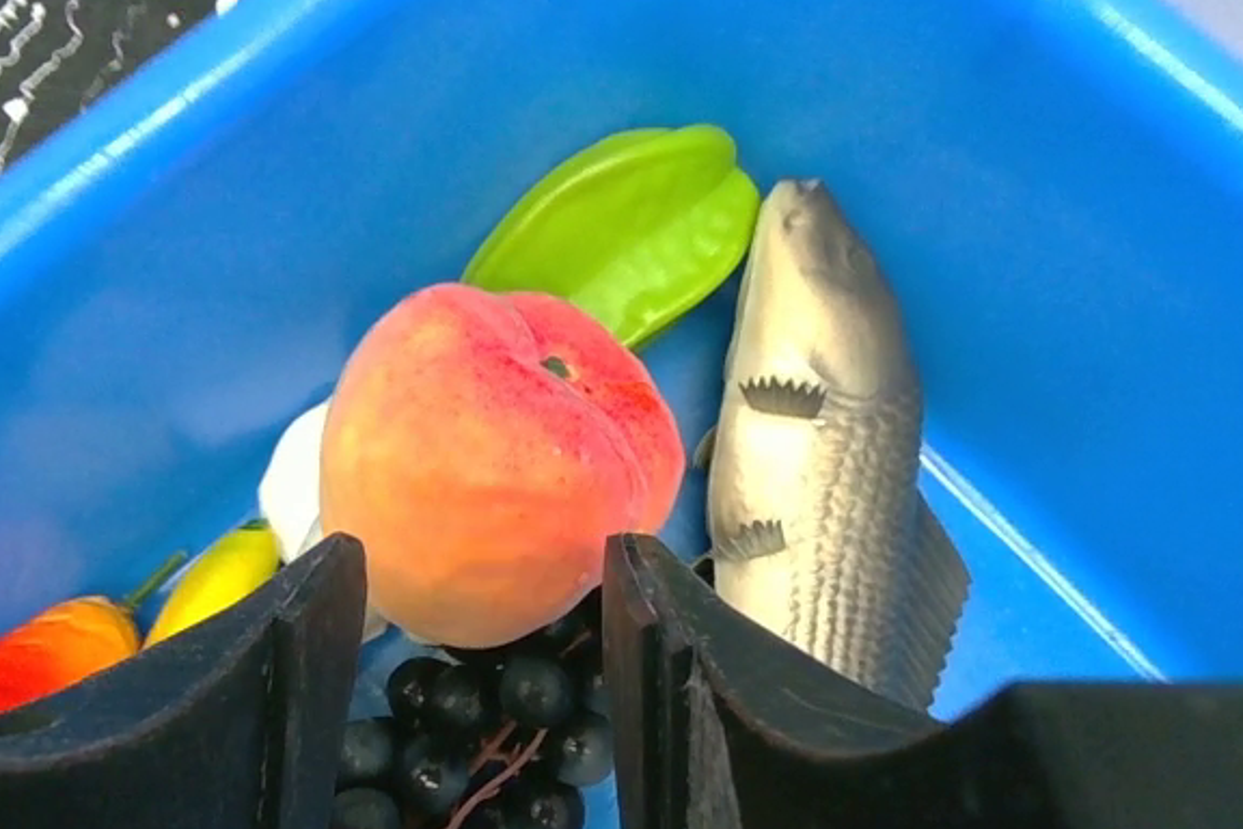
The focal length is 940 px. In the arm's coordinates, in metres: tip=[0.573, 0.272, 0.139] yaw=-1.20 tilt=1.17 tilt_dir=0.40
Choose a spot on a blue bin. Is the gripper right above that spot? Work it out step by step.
Blue bin: pixel (1168, 273)
Going straight down, the gripper lands at: (492, 575)
Gap right in the picture ≈ 0.133 m
Gap up in the picture ≈ 0.057 m
Picture right, in the arm's axes = (cos(yaw), sin(yaw)) = (cos(-1.20), sin(-1.20)) = (0.362, -0.932)
Picture up, in the arm's axes = (-sin(yaw), cos(yaw)) = (0.932, 0.362)
Move = gap right * picture right + gap up * picture up = 0.133 * (0.362, -0.932) + 0.057 * (0.932, 0.362) = (0.101, -0.103) m
New position = tip + move = (0.573, 0.272) + (0.101, -0.103) = (0.674, 0.169) m
Length of the move = sqrt(0.101^2 + (-0.103)^2) = 0.144 m
Lined up (within 0.02 m)? 0.144 >= 0.02, so no
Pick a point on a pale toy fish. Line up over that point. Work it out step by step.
Pale toy fish: pixel (838, 564)
Going straight down, the gripper lands at: (492, 575)
Gap right in the picture ≈ 0.080 m
Gap up in the picture ≈ 0.011 m
Picture right, in the arm's axes = (cos(yaw), sin(yaw)) = (cos(-1.20), sin(-1.20)) = (0.362, -0.932)
Picture up, in the arm's axes = (-sin(yaw), cos(yaw)) = (0.932, 0.362)
Move = gap right * picture right + gap up * picture up = 0.080 * (0.362, -0.932) + 0.011 * (0.932, 0.362) = (0.039, -0.071) m
New position = tip + move = (0.573, 0.272) + (0.039, -0.071) = (0.612, 0.201) m
Length of the move = sqrt(0.039^2 + (-0.071)^2) = 0.081 m
Lined up before the move (within 0.02 m)? 0.081 >= 0.02, so no
